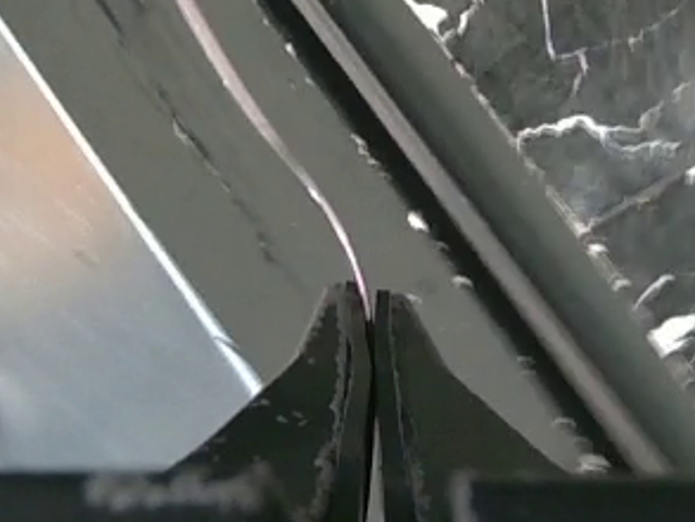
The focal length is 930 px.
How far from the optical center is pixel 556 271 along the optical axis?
0.249 meters

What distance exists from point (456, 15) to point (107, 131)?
17.0 cm

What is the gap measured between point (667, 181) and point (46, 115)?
0.855ft

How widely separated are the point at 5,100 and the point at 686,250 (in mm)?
294

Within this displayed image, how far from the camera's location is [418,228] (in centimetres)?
26.9

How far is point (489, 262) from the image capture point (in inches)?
10.50

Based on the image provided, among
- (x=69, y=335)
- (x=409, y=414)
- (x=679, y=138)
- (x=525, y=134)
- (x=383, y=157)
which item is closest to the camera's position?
(x=409, y=414)

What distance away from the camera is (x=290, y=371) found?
10.7 cm

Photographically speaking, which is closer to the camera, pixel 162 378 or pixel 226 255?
pixel 226 255

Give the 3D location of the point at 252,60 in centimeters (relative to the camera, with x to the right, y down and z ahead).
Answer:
(-2.9, -6.2, 28.3)

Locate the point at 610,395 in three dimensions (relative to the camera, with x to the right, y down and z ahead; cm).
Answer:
(7.3, 3.7, 25.6)

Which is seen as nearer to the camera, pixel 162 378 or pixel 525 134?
pixel 525 134

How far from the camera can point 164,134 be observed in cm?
32.8

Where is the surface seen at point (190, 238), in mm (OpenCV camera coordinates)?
(-57, -9, 346)

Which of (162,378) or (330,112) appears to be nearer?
(330,112)

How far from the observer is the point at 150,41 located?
0.311 metres

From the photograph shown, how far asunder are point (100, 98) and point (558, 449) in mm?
204

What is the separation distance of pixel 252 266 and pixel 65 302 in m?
0.152

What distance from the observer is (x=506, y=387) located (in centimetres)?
27.3

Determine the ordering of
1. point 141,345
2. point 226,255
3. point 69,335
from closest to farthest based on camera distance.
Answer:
point 226,255 → point 141,345 → point 69,335

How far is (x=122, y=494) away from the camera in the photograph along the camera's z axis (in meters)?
0.035

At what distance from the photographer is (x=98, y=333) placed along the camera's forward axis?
0.434m

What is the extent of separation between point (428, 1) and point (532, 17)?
30mm
